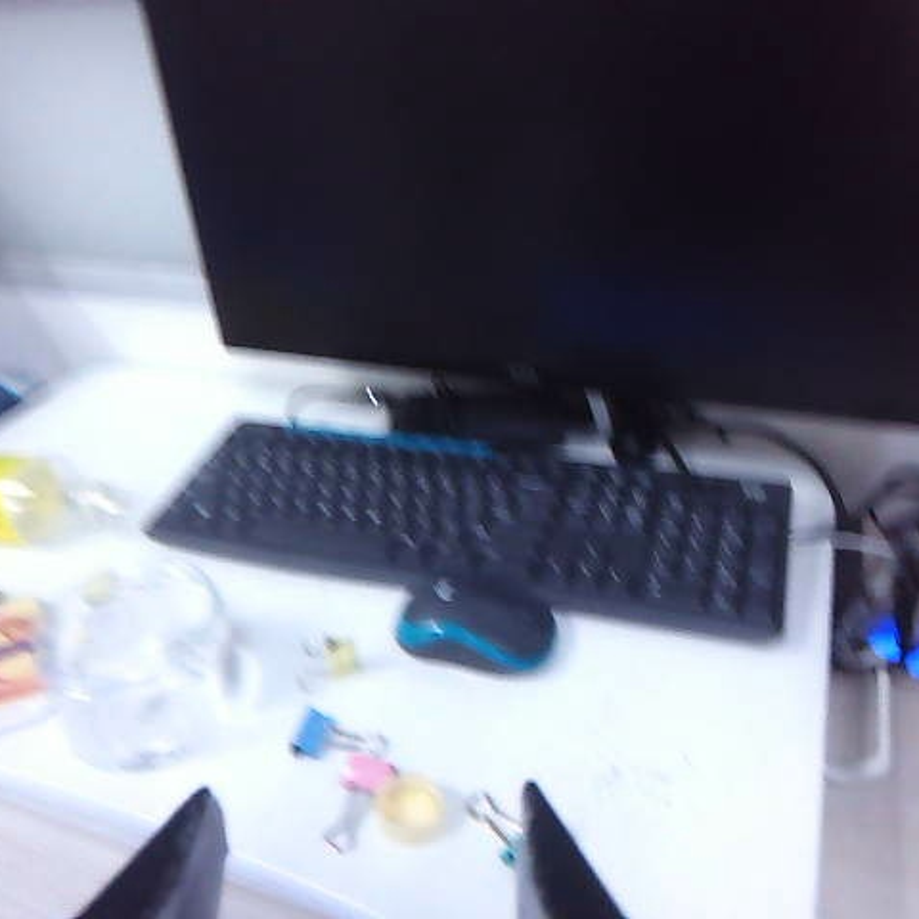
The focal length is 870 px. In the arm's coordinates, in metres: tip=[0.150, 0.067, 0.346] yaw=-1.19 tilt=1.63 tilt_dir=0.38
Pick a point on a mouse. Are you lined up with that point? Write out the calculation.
Mouse: pixel (487, 627)
Spot straight below the gripper: below the image
Error right in the image ≈ 0.004 m
Error up in the image ≈ 0.330 m
Image right, in the arm's axes = (cos(yaw), sin(yaw)) = (cos(-1.19), sin(-1.19)) = (0.372, -0.928)
Image up, in the arm's axes = (-sin(yaw), cos(yaw)) = (0.928, 0.372)
Move = error right * image right + error up * image up = 0.004 * (0.372, -0.928) + 0.330 * (0.928, 0.372) = (0.308, 0.119) m
New position = tip + move = (0.150, 0.067) + (0.308, 0.119) = (0.458, 0.186) m
Length of the move = sqrt(0.308^2 + 0.119^2) = 0.330 m
Lined up (within 0.02 m)? 0.330 >= 0.02, so no
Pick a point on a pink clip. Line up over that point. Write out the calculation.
Pink clip: pixel (366, 774)
Spot straight below the gripper: below the image
Error right in the image ≈ -0.060 m
Error up in the image ≈ 0.251 m
Image right, in the arm's axes = (cos(yaw), sin(yaw)) = (cos(-1.19), sin(-1.19)) = (0.372, -0.928)
Image up, in the arm's axes = (-sin(yaw), cos(yaw)) = (0.928, 0.372)
Move = error right * image right + error up * image up = -0.060 * (0.372, -0.928) + 0.251 * (0.928, 0.372) = (0.211, 0.149) m
New position = tip + move = (0.150, 0.067) + (0.211, 0.149) = (0.361, 0.216) m
Length of the move = sqrt(0.211^2 + 0.149^2) = 0.258 m
Lined up already (within 0.02 m)? 0.258 >= 0.02, so no
